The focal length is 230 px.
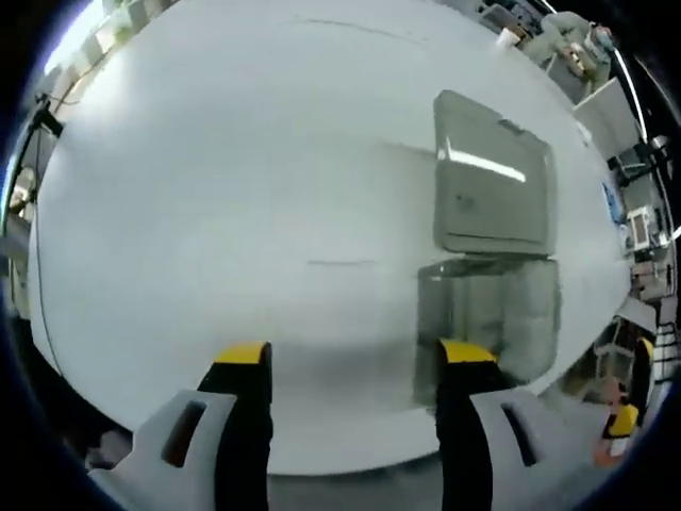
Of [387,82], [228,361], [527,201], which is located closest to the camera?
[228,361]

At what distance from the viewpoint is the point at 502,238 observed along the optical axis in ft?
0.53

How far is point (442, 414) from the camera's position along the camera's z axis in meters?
0.06

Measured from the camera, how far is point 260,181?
0.547 ft

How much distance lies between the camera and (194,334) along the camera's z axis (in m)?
0.13

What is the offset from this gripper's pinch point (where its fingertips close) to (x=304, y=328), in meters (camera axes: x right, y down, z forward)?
(-0.029, 0.008, 0.030)

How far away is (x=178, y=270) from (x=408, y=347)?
19.4cm

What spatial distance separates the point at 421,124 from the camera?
21.4 cm

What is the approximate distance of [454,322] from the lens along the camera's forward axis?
0.585 feet

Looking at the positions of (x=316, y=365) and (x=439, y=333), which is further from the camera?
(x=439, y=333)

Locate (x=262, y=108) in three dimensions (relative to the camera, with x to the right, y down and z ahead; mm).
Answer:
(-85, -136, 179)

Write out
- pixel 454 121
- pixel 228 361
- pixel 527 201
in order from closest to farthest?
pixel 228 361 < pixel 454 121 < pixel 527 201

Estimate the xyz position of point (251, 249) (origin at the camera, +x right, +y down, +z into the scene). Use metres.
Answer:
(-0.072, 0.002, 0.156)

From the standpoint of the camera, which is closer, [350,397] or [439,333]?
[350,397]

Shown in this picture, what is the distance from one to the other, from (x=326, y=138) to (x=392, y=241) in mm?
107

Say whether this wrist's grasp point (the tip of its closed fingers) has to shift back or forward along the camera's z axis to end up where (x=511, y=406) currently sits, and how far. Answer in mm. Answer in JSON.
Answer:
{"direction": "back", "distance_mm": 80}

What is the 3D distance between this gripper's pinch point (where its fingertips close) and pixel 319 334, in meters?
0.04

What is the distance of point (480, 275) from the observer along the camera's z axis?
0.19 m

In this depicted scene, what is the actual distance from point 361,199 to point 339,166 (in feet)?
0.11

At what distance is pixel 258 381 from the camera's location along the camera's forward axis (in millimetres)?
75

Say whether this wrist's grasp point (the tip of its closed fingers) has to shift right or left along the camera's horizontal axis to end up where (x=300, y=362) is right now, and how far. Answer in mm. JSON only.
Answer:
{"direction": "left", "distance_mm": 33}

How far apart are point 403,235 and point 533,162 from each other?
0.16 m

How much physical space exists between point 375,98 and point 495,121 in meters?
0.13

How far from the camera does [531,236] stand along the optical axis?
0.17 metres

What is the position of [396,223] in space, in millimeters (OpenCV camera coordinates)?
(39, -20, 183)

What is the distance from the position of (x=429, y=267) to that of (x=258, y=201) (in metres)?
0.15

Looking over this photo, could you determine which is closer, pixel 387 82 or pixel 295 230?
pixel 295 230
